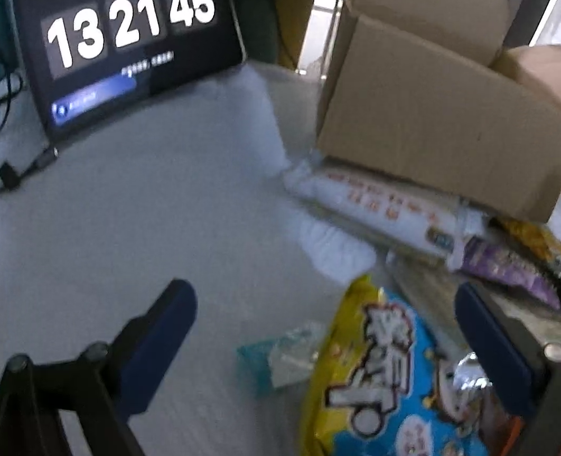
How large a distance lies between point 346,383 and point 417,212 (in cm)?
14.4

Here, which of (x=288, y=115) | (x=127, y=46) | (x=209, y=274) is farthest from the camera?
(x=288, y=115)

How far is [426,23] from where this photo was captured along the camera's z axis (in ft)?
1.20

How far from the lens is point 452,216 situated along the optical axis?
0.22 m

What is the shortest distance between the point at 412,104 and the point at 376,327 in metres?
0.17

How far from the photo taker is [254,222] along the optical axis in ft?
0.78

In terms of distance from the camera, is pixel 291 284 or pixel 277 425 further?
pixel 291 284

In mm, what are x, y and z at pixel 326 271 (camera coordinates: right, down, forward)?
(31, 30, 222)

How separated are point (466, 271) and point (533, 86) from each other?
307 millimetres

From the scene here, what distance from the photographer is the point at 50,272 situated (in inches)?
6.98

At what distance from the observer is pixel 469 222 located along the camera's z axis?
27.9cm

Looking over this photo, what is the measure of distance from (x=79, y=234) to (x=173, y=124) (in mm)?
142

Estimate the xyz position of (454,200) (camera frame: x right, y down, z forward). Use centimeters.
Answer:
(15.0, -2.2, 25.1)

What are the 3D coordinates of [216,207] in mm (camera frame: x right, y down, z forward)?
(-48, -14, 239)

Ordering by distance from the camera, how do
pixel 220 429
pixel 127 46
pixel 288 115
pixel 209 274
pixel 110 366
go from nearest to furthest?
pixel 110 366 < pixel 220 429 < pixel 209 274 < pixel 127 46 < pixel 288 115

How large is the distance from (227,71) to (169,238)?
0.26 m

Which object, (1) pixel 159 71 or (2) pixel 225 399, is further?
(1) pixel 159 71

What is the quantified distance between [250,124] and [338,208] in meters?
0.15

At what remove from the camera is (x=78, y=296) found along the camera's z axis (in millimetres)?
173

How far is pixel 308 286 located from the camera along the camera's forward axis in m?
0.21

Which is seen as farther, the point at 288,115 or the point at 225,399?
the point at 288,115

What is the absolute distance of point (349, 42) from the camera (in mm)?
200

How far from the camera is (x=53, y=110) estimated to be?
0.23 meters
